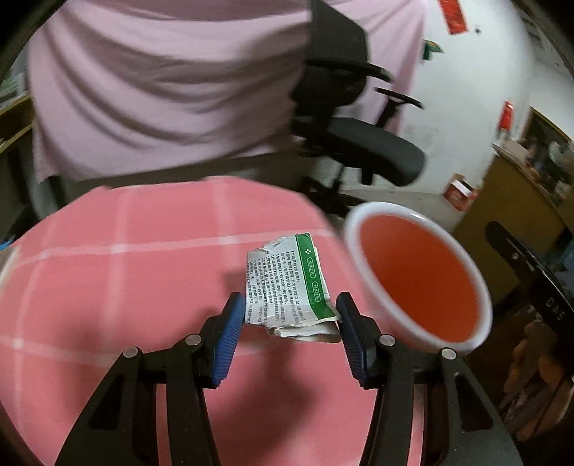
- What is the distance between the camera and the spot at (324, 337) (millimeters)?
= 101
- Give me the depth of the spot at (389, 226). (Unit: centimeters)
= 35.7
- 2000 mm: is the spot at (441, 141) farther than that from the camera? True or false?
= False.
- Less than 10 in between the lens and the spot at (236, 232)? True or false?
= True.
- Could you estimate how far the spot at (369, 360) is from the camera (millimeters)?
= 65
